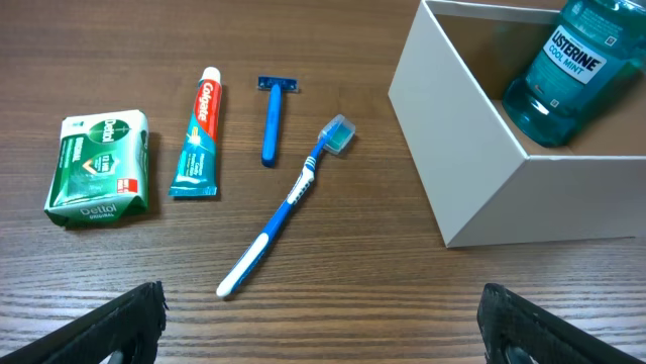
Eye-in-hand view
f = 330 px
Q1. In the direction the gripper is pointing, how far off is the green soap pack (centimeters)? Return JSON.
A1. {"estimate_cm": 12.2}

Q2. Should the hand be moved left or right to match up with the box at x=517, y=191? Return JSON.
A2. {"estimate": "right"}

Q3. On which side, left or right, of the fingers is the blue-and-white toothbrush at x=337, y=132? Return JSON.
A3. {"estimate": "right"}

